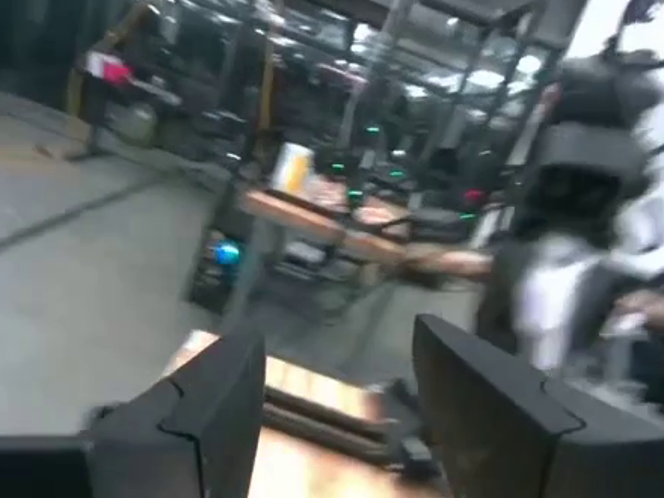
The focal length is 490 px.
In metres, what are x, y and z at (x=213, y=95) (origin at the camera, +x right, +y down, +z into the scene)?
(-1.049, -1.352, 4.247)

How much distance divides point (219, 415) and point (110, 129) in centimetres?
540.5

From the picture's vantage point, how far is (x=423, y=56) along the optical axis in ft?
14.668

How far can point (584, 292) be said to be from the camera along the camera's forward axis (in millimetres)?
271

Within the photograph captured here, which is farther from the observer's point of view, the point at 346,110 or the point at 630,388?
the point at 346,110

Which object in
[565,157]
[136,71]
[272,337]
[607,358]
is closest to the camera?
[565,157]

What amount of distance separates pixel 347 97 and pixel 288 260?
2087 millimetres

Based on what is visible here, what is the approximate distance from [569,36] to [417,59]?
53.95 inches

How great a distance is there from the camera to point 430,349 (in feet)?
0.314

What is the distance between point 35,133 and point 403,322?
377.7 centimetres

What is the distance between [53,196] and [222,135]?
5.739 ft

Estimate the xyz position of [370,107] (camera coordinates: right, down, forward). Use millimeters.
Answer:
(346, -1296, 4518)

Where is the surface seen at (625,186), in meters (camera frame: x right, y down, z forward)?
(0.156, -0.033, 0.269)

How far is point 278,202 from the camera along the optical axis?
1.949 metres

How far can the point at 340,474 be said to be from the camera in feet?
2.219

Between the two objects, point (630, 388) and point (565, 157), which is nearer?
point (565, 157)

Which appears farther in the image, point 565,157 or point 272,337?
point 272,337

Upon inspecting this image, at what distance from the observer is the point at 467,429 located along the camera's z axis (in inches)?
3.22

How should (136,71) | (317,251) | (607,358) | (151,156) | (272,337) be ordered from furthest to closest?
(151,156) → (136,71) → (317,251) → (607,358) → (272,337)

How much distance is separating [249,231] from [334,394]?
6.022 feet

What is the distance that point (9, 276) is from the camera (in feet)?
7.554

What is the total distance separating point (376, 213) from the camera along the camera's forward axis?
2249 millimetres

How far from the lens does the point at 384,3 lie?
4414 millimetres
